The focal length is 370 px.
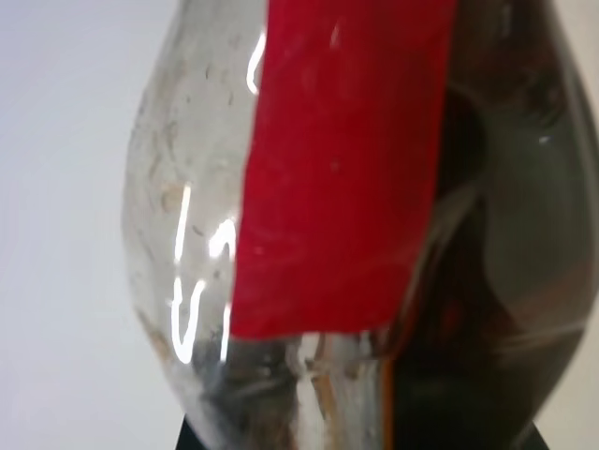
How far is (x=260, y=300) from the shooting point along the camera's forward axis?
0.113 m

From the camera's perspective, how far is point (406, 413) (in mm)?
65

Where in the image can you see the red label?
[343, 159]

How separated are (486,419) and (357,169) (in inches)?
3.40

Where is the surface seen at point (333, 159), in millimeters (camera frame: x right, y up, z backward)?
(12, 24, -131)

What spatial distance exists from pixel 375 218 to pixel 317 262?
0.087 feet

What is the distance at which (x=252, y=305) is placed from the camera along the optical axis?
113 mm

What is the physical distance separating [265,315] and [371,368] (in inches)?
1.84

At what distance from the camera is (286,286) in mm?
114

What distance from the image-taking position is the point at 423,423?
6.4cm

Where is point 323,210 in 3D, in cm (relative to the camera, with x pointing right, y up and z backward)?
(0.8, 0.6, -12.5)

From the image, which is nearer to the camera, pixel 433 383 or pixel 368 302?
pixel 433 383

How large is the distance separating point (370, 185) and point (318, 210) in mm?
22

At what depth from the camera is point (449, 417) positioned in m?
0.066

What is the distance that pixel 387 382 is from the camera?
0.070 m

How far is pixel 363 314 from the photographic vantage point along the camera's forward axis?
11.6 cm
